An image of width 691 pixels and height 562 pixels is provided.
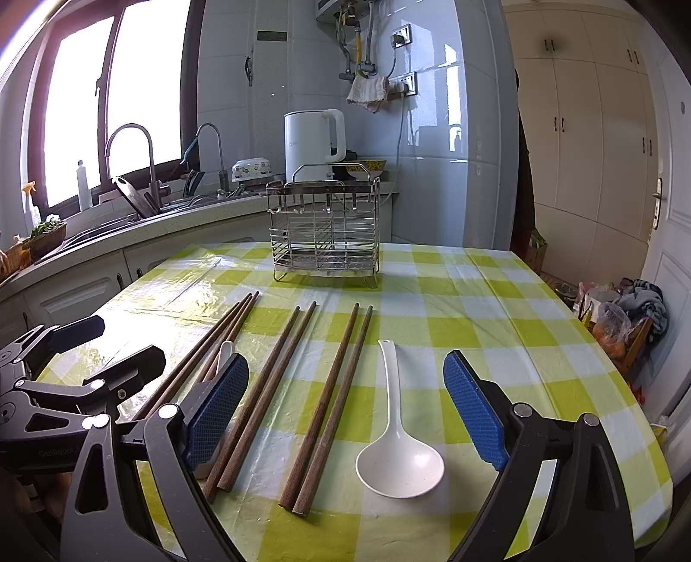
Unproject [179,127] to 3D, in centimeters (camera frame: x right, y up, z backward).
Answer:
(-72.9, 70.1, -83.4)

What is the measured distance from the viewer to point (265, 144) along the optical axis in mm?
908

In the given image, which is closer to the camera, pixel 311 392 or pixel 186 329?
pixel 311 392

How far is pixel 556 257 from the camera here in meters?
1.400

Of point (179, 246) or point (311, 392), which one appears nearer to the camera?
point (311, 392)

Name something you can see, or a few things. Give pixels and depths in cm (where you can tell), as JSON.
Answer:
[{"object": "table", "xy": [496, 328], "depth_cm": 26.8}, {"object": "wire utensil rack", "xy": [326, 233]}]

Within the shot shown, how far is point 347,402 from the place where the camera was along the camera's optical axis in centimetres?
19.9

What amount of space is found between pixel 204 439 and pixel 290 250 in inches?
12.67

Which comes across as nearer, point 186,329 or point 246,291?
point 186,329

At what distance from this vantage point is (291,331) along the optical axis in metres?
0.283

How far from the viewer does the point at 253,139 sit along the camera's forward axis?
89.0cm

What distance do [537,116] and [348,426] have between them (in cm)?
205.3

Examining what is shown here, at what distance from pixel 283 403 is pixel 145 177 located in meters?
1.119

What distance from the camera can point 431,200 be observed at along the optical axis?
704mm

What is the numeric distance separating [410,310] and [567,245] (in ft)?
5.731

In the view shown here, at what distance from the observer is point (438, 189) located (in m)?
0.670

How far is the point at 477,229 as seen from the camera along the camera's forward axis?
2.195 feet

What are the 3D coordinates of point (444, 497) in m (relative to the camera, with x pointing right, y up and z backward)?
(0.062, -0.131, -0.119)
